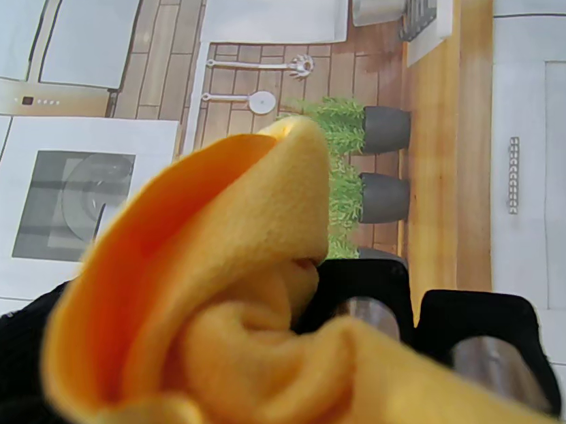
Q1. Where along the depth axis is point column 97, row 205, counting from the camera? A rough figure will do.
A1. Point column 97, row 205 sits about 0.41 m away.

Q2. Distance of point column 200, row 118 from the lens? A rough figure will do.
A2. That's 0.44 m.

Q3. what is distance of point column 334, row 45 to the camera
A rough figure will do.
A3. The camera is 0.45 m from point column 334, row 45.

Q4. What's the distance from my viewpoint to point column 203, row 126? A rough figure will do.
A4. Roughly 0.43 m.

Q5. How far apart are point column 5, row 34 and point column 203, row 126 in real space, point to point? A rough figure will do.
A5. ~0.30 m

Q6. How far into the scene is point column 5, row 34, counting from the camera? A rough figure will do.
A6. Somewhere near 0.49 m.

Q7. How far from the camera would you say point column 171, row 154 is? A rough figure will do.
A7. The depth is 0.43 m.

